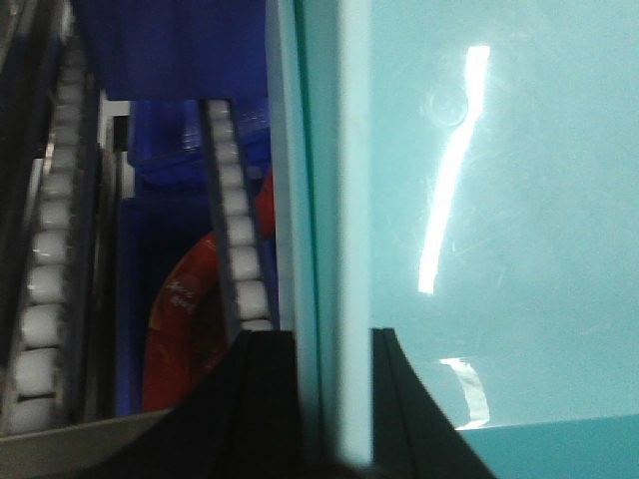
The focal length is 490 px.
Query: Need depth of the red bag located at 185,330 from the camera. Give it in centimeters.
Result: Maybe 69.7 cm.
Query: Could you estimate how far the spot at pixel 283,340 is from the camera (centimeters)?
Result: About 10.1 cm.
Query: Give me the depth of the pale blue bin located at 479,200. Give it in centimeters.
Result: It's about 18.8 cm away.
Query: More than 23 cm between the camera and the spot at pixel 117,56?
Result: yes
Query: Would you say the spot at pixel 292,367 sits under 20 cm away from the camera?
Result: yes
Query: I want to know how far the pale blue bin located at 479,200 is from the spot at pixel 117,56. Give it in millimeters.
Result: approx 447 mm
